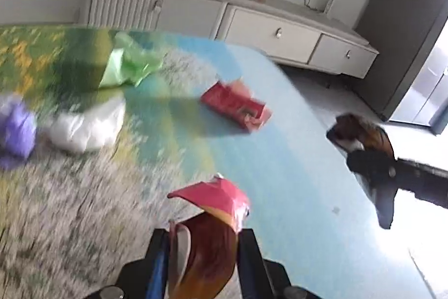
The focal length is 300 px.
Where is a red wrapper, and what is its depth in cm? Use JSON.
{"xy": [231, 99], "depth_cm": 33.3}
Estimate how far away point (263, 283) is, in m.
0.084
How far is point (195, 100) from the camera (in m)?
0.351
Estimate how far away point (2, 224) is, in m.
0.174
